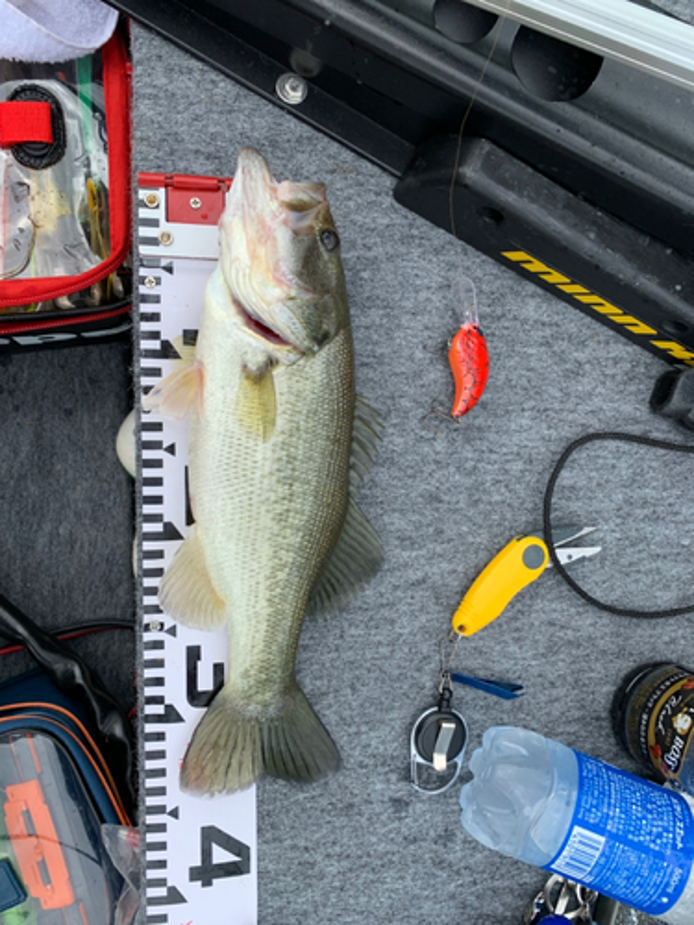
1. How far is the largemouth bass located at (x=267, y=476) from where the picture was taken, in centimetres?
approximately 54.5cm
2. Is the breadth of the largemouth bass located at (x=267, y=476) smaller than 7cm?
nope
